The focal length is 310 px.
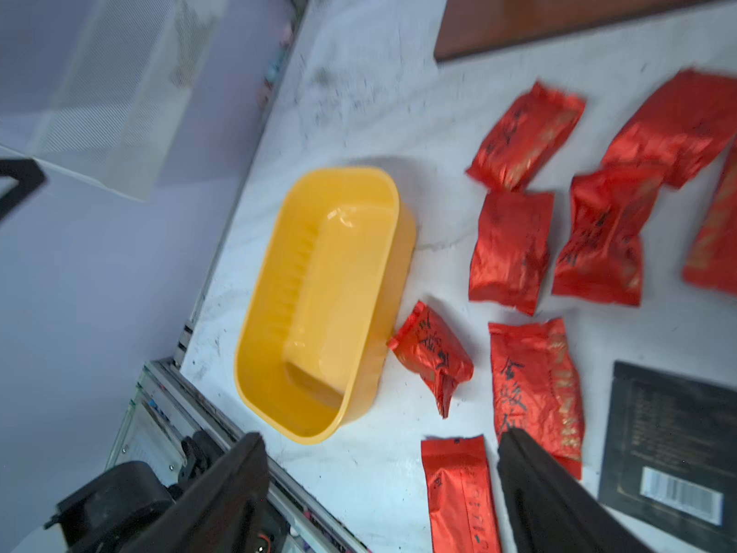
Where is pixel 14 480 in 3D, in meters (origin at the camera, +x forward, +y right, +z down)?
(0.485, -0.522, 0.281)

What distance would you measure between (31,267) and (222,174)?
0.957 feet

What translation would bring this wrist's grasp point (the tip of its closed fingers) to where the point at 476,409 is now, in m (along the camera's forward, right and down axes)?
(0.166, 0.088, 0.056)

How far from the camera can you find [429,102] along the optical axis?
0.361 metres

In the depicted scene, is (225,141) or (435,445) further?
(225,141)

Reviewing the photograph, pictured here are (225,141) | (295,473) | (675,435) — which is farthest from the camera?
(225,141)

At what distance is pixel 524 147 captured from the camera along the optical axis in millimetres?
262

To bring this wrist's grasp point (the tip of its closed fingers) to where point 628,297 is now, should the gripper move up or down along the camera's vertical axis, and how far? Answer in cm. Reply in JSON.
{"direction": "up", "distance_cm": 3.5}

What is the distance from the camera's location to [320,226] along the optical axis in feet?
1.305

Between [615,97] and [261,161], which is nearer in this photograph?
[615,97]

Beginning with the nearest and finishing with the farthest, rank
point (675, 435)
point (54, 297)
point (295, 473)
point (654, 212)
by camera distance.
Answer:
1. point (675, 435)
2. point (654, 212)
3. point (295, 473)
4. point (54, 297)

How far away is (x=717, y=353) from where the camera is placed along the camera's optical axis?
0.189 m

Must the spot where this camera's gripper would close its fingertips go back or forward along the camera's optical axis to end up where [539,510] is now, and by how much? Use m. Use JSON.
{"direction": "back", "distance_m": 0.019}

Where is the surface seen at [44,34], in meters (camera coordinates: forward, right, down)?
(0.391, -0.398, -0.278)

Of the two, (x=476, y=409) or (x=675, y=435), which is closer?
(x=675, y=435)

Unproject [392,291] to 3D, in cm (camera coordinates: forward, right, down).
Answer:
(29.4, 2.3, 1.2)

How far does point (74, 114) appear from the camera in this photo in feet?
1.327

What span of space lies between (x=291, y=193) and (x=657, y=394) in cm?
36.1

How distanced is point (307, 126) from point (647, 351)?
482mm

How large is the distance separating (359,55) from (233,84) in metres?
0.265

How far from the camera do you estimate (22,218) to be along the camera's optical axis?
423 millimetres

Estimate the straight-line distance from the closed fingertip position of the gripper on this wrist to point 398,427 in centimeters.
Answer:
21.8

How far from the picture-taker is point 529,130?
10.30 inches

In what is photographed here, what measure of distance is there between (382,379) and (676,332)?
0.763ft

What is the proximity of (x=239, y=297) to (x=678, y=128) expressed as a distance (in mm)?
507

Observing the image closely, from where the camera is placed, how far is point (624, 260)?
209 mm

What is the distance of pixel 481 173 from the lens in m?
0.292
